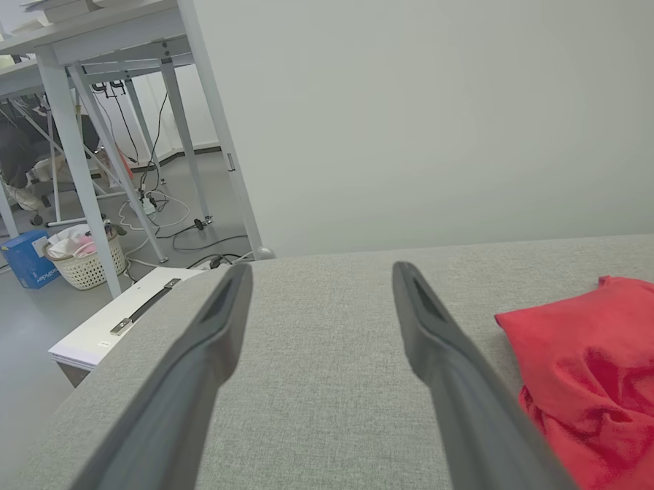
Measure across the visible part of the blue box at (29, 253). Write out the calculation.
Actual size ≈ 21.1 cm
Endpoints: (19, 235), (45, 283)
Apparent size = √((45 - 19)² + (283 - 235)²) = 55 px
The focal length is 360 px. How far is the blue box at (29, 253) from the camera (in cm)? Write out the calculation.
Depth = focal length · actual size / apparent size = 360 · 21.1 / 55 = 138.1 cm
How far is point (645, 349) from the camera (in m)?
0.195
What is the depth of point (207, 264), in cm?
125.8
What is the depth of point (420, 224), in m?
0.661
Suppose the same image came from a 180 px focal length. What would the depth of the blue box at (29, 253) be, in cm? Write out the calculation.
Depth = focal length · actual size / apparent size = 180 · 21.1 / 55 = 69.1 cm
